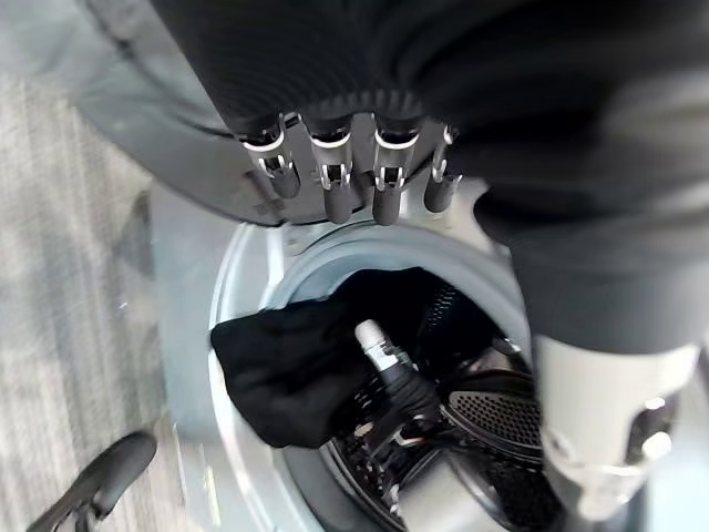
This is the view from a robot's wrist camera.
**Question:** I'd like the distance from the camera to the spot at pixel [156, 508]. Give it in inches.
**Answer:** around 22.4 in

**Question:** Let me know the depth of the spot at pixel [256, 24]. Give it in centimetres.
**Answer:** around 6.1 cm

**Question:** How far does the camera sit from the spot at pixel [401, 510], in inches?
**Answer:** around 10.5 in

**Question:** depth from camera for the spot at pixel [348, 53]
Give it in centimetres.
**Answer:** around 6.4 cm

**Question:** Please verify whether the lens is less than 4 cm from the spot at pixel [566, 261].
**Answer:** nope

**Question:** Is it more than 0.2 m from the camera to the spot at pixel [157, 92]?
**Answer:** yep

